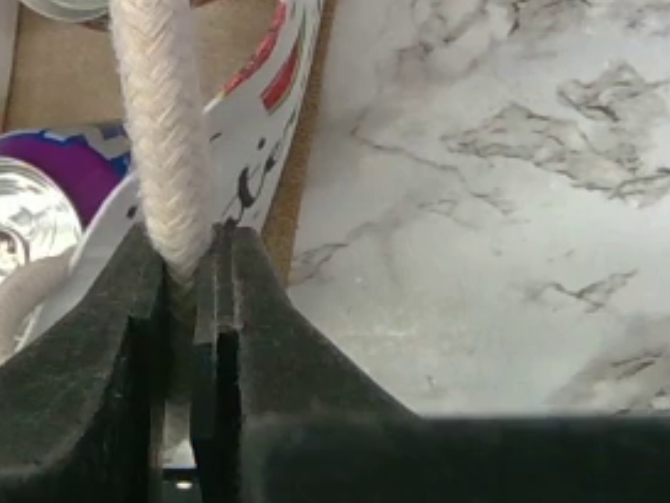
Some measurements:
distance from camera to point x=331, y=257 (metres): 0.354
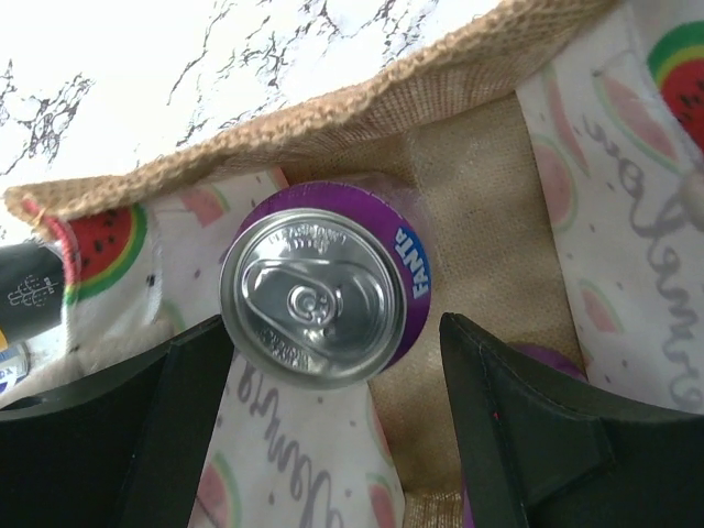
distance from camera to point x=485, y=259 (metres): 0.218
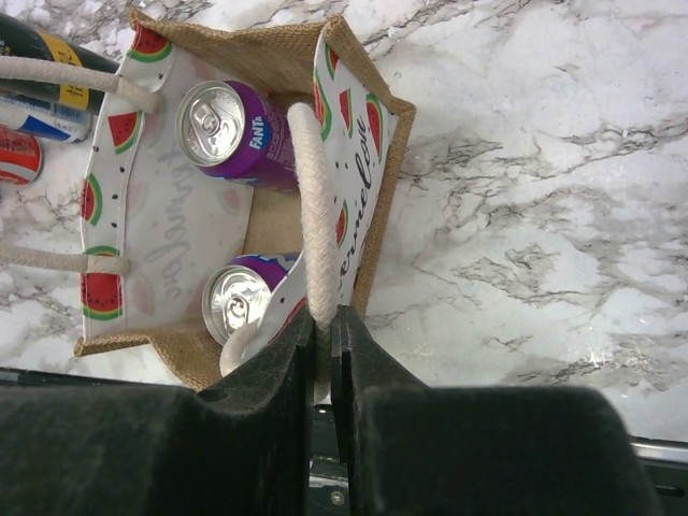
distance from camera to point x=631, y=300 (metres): 0.284
